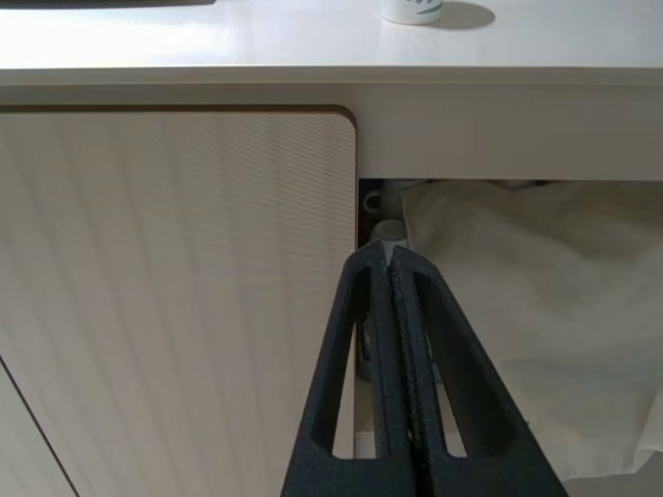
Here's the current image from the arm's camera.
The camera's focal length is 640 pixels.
The cabinet door at (96, 325) — depth? -> Around 67.8 centimeters.
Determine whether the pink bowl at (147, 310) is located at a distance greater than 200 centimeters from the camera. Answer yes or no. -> Not in this picture.
